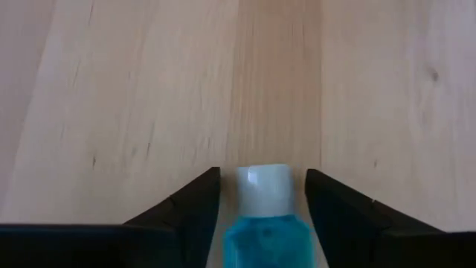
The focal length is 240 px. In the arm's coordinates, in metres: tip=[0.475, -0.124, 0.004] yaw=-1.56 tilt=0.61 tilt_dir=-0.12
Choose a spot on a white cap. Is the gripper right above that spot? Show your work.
White cap: at (265, 190)
Spot straight below the gripper: (262, 178)
Gap right in the picture ≈ 0.000 m
Gap up in the picture ≈ -0.005 m
Picture right, in the arm's axes = (cos(yaw), sin(yaw)) = (cos(-1.56), sin(-1.56)) = (0.011, -1.000)
Picture up, in the arm's axes = (-sin(yaw), cos(yaw)) = (1.000, 0.011)
Move = gap right * picture right + gap up * picture up = 0.000 * (0.011, -1.000) + (-0.005) * (1.000, 0.011) = (-0.005, 0.000) m
New position = tip + move = (0.475, -0.124) + (-0.005, 0.000) = (0.470, -0.124) m
Length of the move = sqrt((-0.005)^2 + 0.000^2) = 0.005 m
Lined up (within 0.02 m)? 0.005 < 0.02, so yes
